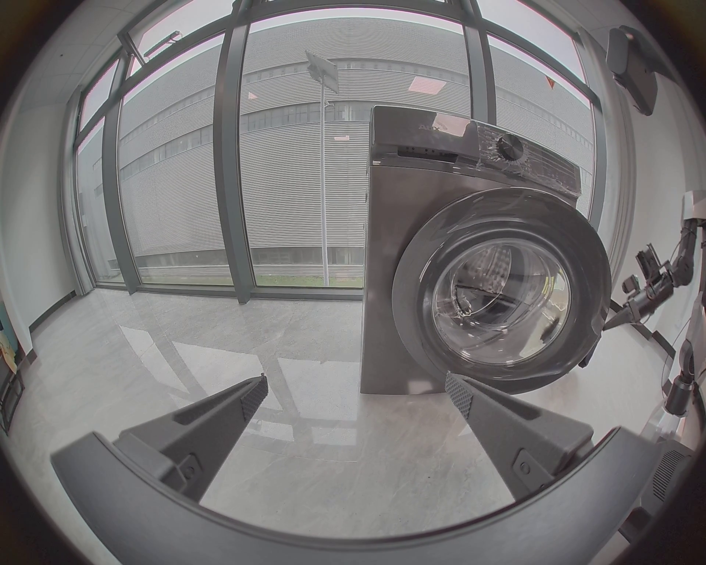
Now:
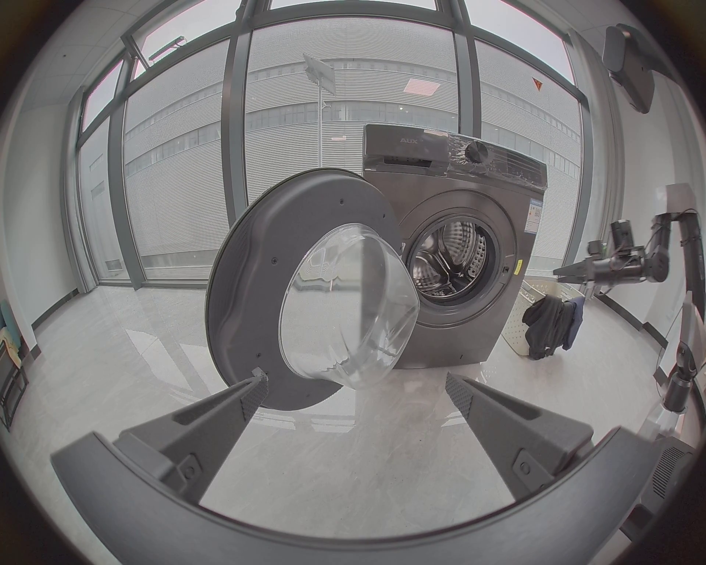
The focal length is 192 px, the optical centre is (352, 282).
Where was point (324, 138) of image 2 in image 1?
[327, 138]
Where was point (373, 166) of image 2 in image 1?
[383, 159]
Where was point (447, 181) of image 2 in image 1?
[476, 181]
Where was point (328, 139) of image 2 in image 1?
[331, 139]
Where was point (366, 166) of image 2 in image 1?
[375, 159]
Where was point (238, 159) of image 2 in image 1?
[232, 157]
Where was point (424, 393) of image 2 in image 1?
[434, 423]
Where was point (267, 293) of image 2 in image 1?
moved
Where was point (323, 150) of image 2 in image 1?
[326, 151]
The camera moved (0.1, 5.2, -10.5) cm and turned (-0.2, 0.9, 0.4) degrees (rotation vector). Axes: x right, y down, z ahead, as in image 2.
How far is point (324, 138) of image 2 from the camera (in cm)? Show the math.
In image 1: (327, 138)
Lens distortion: too large to triangulate
Depth ≈ 98.7 cm
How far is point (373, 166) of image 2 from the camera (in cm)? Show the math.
In image 1: (383, 159)
Lens distortion: too large to triangulate
Depth ≈ 42.7 cm
